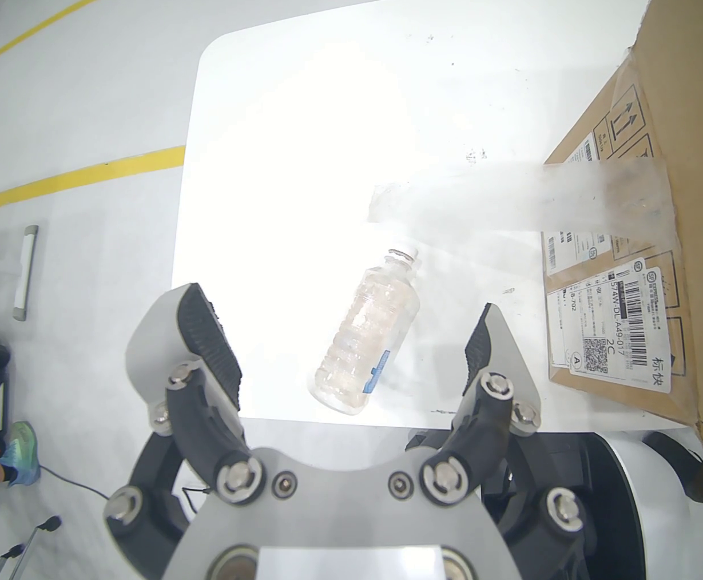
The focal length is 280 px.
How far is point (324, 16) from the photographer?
1.309 ft

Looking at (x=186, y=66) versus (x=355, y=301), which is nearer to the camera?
(x=355, y=301)

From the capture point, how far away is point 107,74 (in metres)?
1.308

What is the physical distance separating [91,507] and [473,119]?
5.761ft

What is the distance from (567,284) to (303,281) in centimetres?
27.4

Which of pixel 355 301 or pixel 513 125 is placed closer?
pixel 355 301

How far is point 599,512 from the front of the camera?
1.696ft

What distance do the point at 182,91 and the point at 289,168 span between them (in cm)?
131.9

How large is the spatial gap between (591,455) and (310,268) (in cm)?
70.7

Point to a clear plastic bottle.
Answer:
[368,340]

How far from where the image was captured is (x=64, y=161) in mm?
1260

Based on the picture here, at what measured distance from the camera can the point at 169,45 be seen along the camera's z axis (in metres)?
1.262

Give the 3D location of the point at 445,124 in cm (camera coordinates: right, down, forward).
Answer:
(11.8, -20.9, 34.2)

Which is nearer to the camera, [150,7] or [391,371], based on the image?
[391,371]

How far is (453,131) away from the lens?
1.111 feet

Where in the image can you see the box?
(630, 262)

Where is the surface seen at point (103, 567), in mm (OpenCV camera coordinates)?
(-1005, 1126, 928)

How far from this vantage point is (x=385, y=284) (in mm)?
267

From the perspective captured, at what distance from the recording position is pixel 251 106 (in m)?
0.395
